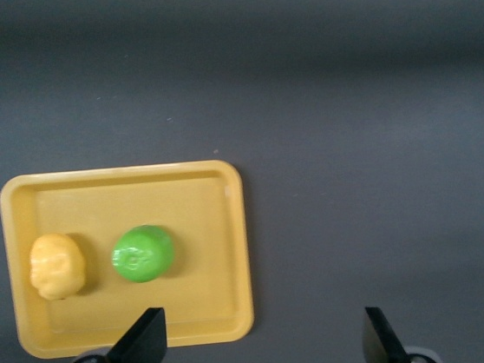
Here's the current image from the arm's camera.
Weighing the apple against the tray for camera distance, the nearer is the apple.
For the apple, the width is 8 centimetres.
A straight line from the apple at (143, 252) to the potato at (57, 266) would be 12 centimetres long.
Seen from the camera, the potato lies at a depth of 44 centimetres.
